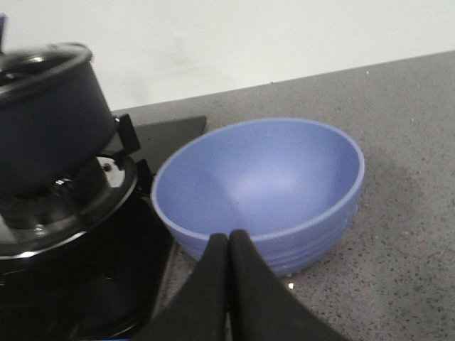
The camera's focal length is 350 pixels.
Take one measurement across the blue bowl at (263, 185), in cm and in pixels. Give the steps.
Physical size ≈ 14.5 cm
Edges: (158, 172), (356, 209)
Size in the image = √((356 − 158)² + (209 − 172)²) = 201 px
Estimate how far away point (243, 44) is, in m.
0.566
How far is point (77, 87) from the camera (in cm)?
30.7
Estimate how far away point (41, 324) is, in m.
0.251
